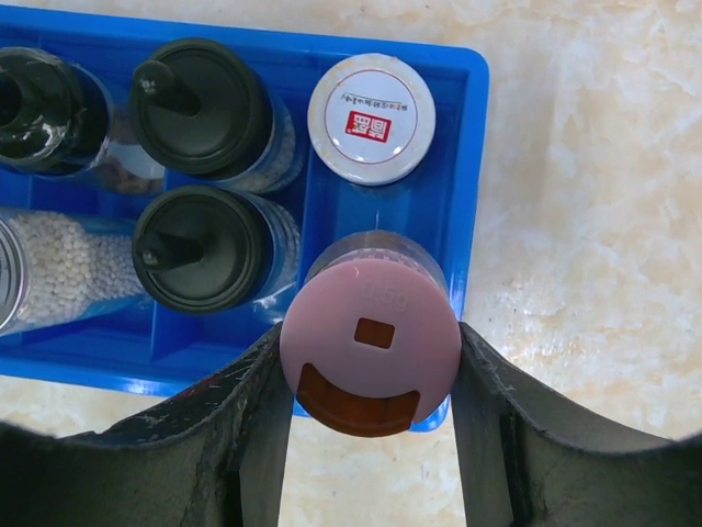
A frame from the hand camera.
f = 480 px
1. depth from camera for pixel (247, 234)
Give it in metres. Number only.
0.224
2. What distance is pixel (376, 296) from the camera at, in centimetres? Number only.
11.6
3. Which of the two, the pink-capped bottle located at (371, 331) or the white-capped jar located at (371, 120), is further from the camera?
white-capped jar
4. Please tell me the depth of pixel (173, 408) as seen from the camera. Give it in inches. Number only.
3.3
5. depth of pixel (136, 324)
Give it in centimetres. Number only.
34.6
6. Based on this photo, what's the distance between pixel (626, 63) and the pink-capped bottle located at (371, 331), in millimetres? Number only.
299
